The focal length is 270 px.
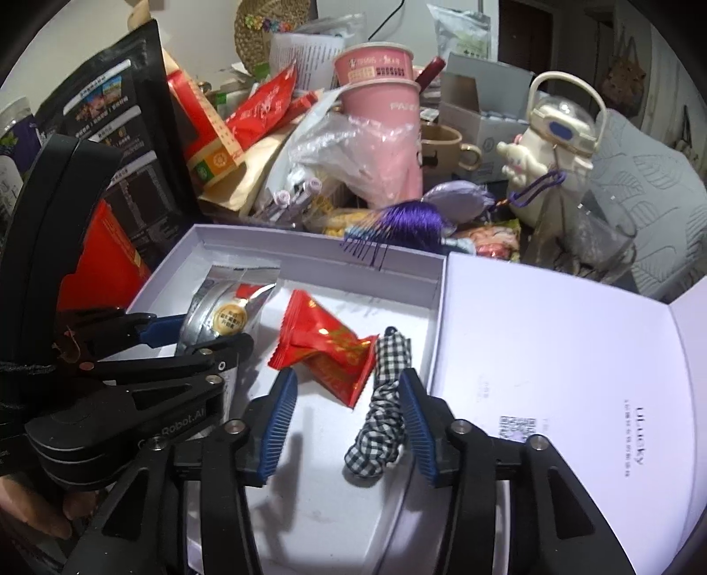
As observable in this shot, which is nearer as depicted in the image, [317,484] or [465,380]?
[465,380]

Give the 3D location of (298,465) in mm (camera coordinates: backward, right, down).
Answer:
(-147, -31, 103)

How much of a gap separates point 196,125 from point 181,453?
0.771ft

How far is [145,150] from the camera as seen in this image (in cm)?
16.4

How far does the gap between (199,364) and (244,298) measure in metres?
0.064

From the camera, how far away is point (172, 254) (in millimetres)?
202

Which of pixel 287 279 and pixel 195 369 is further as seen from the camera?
pixel 287 279

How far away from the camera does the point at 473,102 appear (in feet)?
0.808

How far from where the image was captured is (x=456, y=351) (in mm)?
126

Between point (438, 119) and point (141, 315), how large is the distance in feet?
1.462

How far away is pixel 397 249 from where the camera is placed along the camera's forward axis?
175mm

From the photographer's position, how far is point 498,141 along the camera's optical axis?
28.0 cm

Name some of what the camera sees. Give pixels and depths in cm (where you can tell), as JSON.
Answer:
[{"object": "red candy wrapper", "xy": [327, 350], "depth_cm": 16.2}, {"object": "white character kettle", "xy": [553, 146]}, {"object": "purple tassel", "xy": [407, 221], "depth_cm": 17.7}, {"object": "black-and-white checked scrunchie", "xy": [382, 407], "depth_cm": 14.4}]

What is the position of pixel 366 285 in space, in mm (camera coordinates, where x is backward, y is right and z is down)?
(-209, 14, -12)

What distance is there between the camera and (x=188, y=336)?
0.479ft

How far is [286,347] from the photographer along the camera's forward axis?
16.5 cm

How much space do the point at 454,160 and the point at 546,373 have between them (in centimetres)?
27.4

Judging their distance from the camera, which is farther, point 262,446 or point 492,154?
point 492,154
